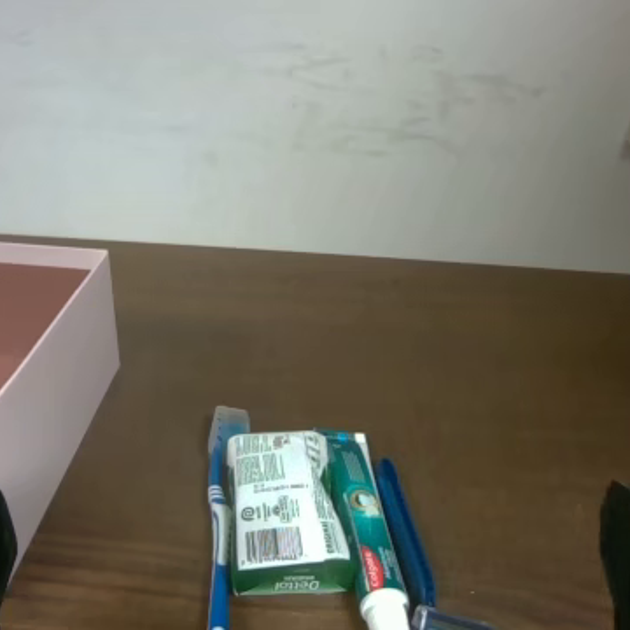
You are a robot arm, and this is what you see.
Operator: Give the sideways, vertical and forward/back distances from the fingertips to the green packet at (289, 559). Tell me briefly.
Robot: Approximately 0 mm right, 133 mm down and 112 mm forward.
